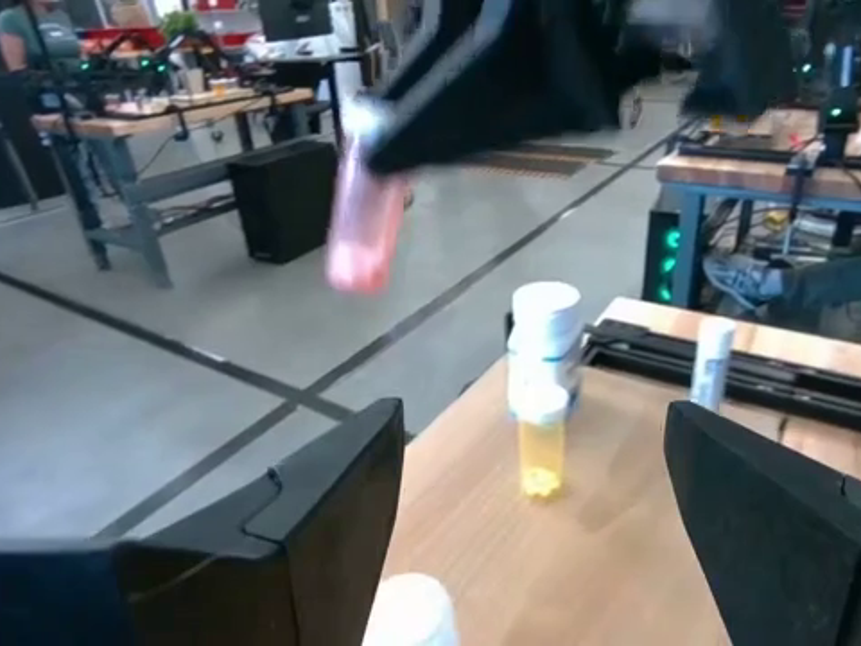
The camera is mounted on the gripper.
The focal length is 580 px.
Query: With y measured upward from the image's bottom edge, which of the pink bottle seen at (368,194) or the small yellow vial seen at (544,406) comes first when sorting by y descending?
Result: the pink bottle
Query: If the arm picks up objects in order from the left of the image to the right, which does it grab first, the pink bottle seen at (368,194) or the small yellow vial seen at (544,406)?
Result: the pink bottle
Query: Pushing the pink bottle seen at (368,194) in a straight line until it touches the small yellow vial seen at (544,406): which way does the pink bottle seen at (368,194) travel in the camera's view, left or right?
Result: right
